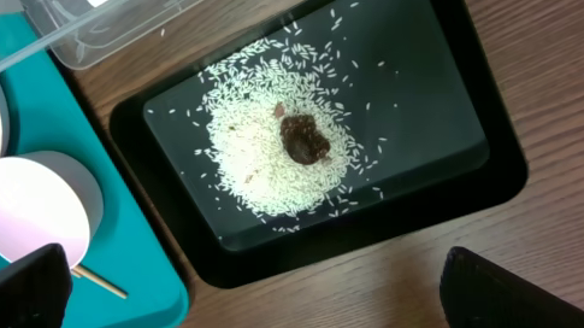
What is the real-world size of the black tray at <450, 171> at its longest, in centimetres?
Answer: Measured along its longest side, the black tray at <450, 171> is about 28.4 cm.
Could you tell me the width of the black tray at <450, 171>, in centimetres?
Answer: The width of the black tray at <450, 171> is 19.7 cm.
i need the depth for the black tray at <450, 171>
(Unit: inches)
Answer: Measured from the camera, the black tray at <450, 171> is 12.2 in away.
